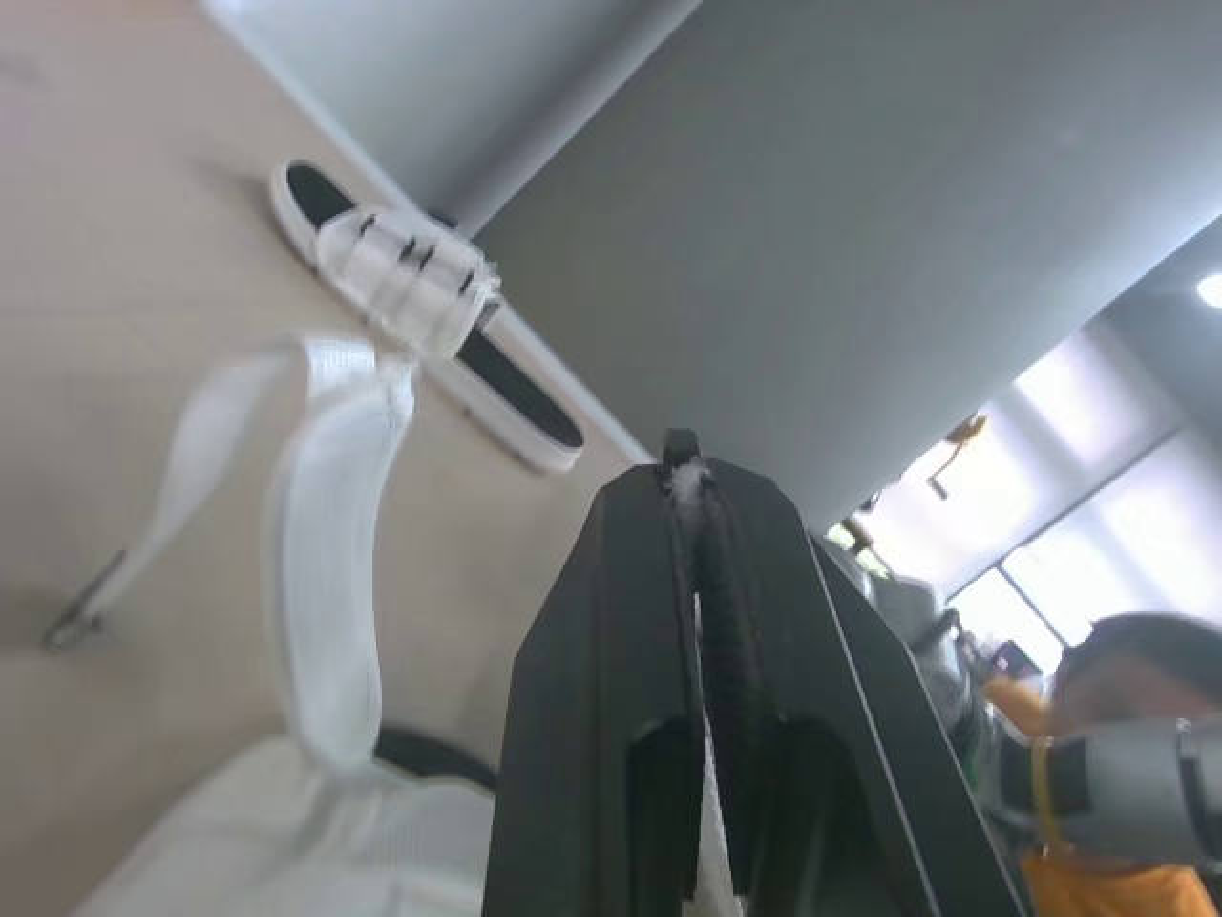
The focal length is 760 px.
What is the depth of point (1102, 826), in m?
0.370
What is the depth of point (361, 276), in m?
0.446
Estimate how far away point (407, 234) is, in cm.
45.0
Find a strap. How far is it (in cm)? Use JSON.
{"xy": [413, 277], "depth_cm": 45.1}
